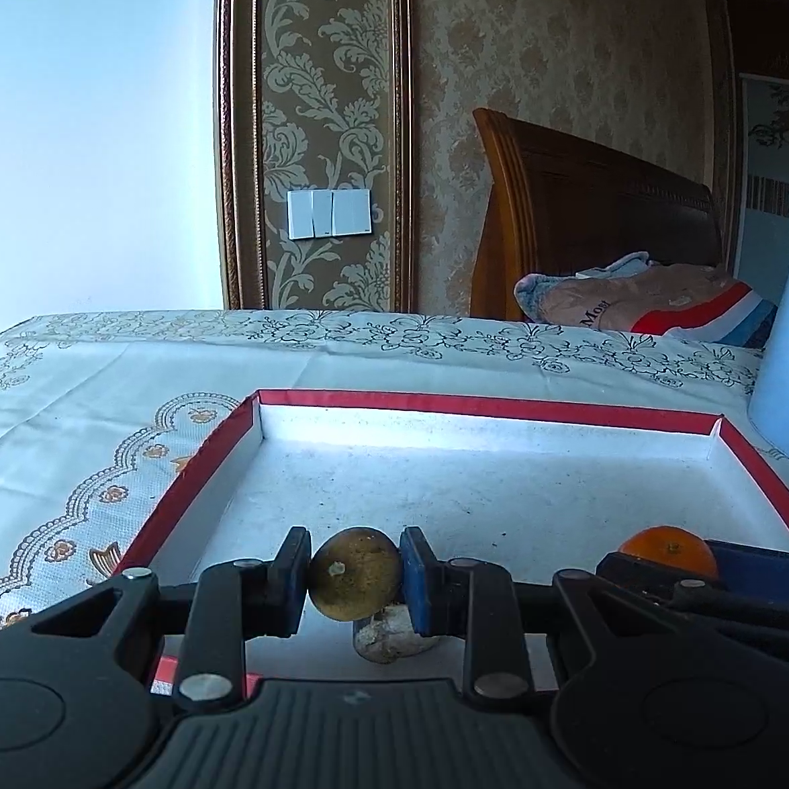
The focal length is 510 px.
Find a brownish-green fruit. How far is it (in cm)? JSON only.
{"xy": [354, 576], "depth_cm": 13.2}
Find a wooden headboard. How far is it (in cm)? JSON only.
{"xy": [570, 203], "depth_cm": 116.3}
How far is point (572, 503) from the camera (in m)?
0.255
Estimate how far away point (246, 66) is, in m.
0.673
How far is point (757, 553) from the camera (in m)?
0.124
